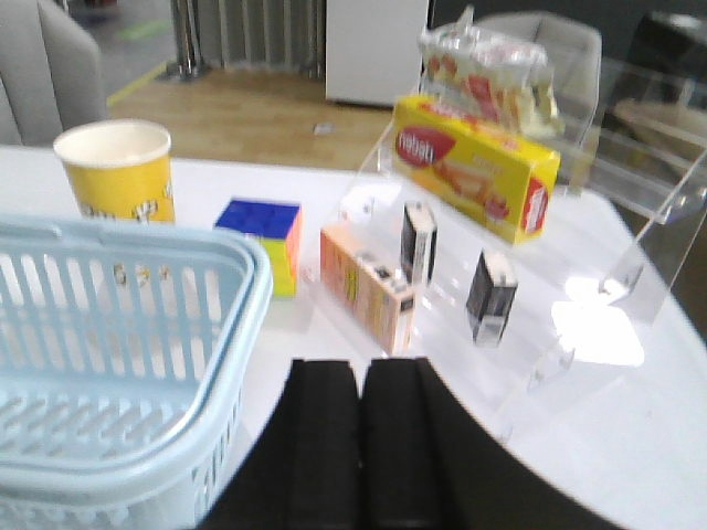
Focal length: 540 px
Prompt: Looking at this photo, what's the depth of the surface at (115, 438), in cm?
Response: It's about 47.7 cm away.

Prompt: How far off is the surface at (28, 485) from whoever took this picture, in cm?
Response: Roughly 25.3 cm.

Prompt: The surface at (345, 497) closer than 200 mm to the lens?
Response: Yes.

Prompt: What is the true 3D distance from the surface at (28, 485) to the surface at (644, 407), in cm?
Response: I'd say 52.7 cm.

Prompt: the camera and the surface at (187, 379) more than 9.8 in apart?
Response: Yes.

